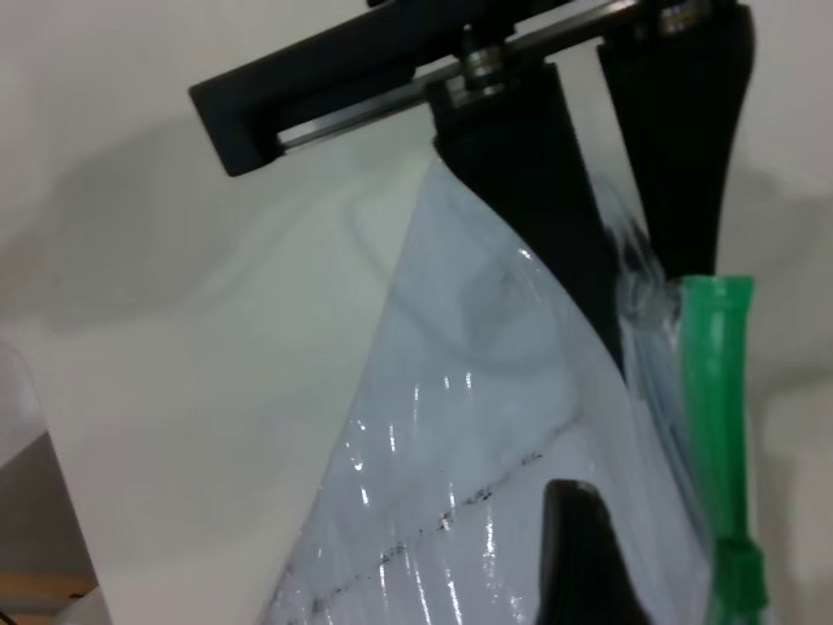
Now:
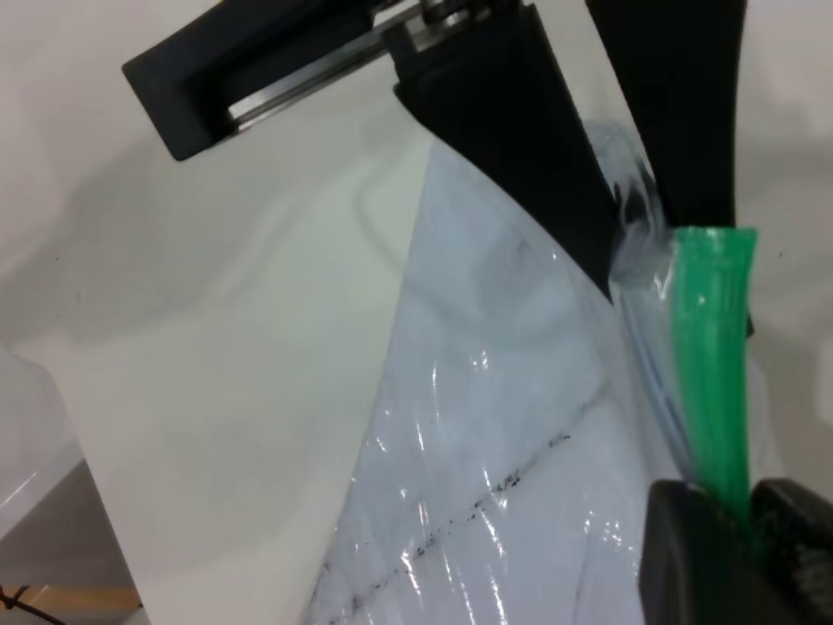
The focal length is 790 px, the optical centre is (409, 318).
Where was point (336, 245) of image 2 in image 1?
[325, 258]
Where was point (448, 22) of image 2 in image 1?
[486, 92]
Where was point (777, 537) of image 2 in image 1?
on the gripper
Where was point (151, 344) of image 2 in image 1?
[130, 336]
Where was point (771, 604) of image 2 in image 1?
on the gripper
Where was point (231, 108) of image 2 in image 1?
[280, 134]
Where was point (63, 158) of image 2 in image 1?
[55, 144]
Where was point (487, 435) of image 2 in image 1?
[456, 455]
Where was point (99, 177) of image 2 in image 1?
[91, 167]
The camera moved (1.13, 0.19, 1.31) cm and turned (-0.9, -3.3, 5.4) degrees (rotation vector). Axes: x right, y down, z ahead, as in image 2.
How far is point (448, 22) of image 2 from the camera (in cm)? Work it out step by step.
Match in image 1: (486, 92)
Lens distortion: small
Without the rotation = (486, 92) rotated by (0.9, 3.3, -5.4) degrees = (510, 69)
Disparity in x = 510 − 448 = 62 px
Pixels from centre = 510 − 409 = 101 px
Depth = (focal length × move right − pixels from centre × move ahead) ÷ disparity = (790 × 1.13 − 101 × 1.31) ÷ 62 = (892.7 − 132.31) ÷ 62 = 760.39 ÷ 62 = 12.3 cm
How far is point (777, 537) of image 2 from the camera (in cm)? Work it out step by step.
Match in image 1: it moves with the camera, so can't triangulate
Depth by eye ≈ 11.7 cm
